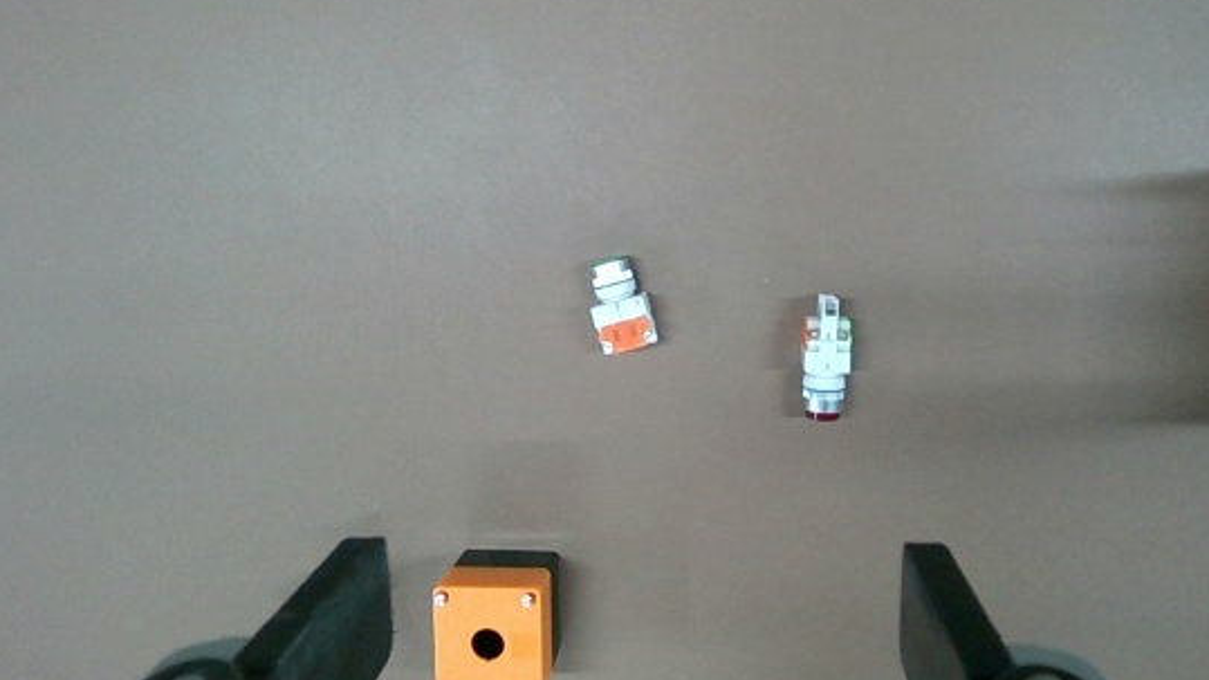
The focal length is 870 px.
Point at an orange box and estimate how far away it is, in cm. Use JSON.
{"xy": [496, 618], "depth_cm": 56.6}
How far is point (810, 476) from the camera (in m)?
0.614
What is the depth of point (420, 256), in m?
0.611
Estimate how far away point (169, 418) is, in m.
0.624
